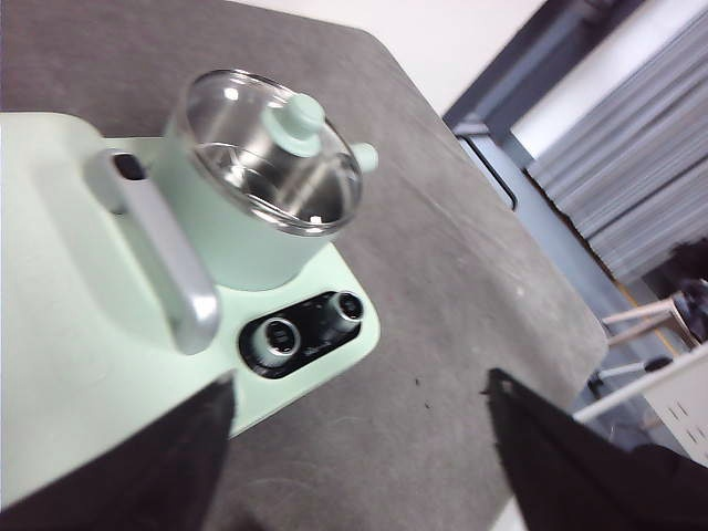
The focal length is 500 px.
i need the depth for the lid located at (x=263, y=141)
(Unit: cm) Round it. 37cm
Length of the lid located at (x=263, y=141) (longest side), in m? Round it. 0.15m
